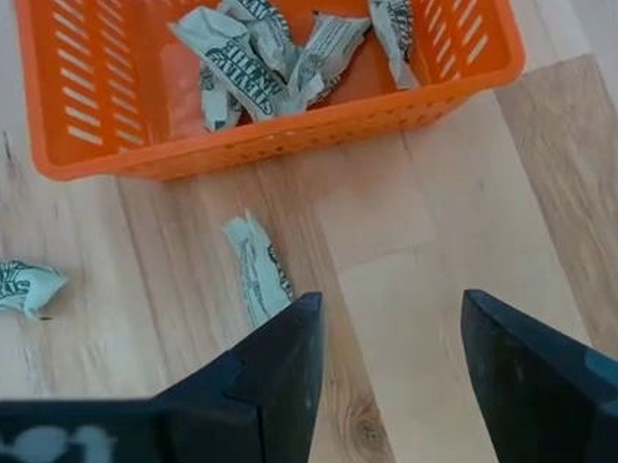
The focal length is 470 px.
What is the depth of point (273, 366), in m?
0.069
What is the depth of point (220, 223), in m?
0.196
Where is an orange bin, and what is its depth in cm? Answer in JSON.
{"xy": [104, 160], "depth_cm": 14.2}
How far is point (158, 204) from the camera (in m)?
0.198
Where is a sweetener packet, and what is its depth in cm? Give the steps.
Pixel: (261, 267)
Edge pixels: (241, 274), (278, 260)
Apparent span = √((278 − 241)² + (274 − 260)²) = 40 px
Actual span ≈ 1.5 cm
Distance from the camera = focal length × actual span ÷ apparent span = 470 × 1.5 ÷ 40 = 17.6 cm
